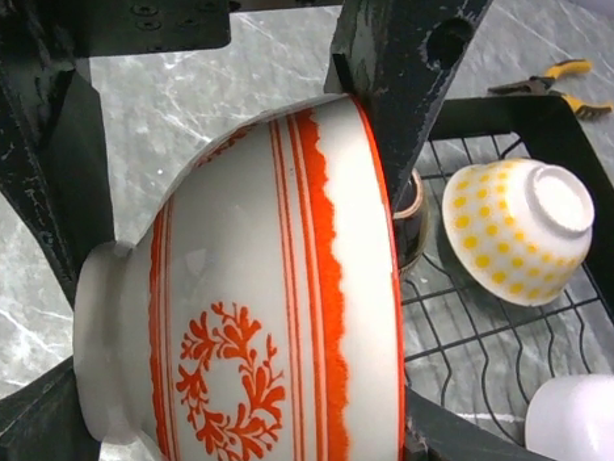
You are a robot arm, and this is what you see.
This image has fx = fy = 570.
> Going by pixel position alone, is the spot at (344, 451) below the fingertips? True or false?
true
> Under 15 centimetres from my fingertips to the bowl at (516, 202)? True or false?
false
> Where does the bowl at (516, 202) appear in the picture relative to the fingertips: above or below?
above
